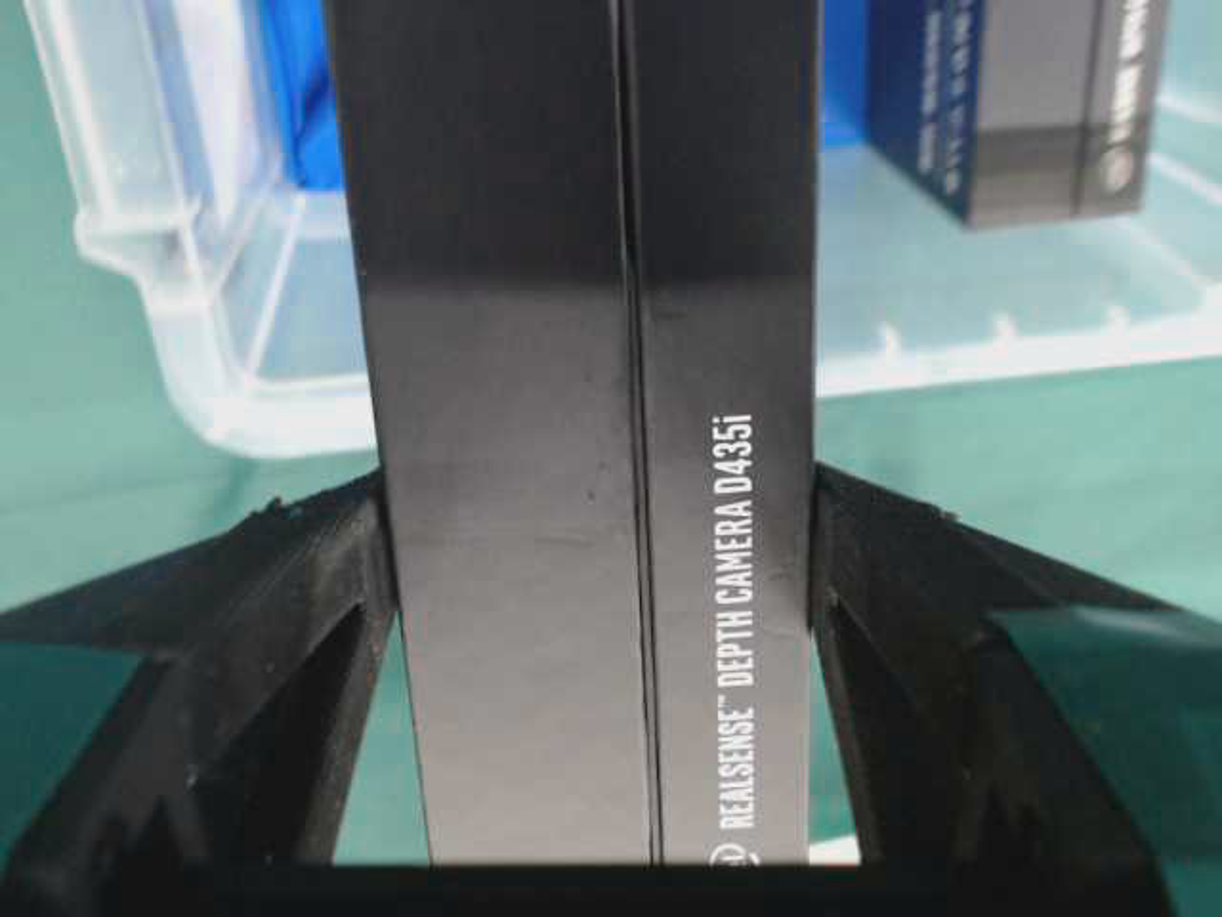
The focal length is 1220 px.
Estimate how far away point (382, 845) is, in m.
0.581
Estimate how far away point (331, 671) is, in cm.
13.9
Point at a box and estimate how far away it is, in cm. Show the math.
Pixel: (594, 476)
Endpoints: (377, 431), (810, 431)
Span in the image = 810 - 377 = 433 px
True span ≈ 5.2 cm
Depth = focal length · true span / span in the image = 1220 · 5.2 / 433 = 14.7 cm
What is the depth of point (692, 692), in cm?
15.8
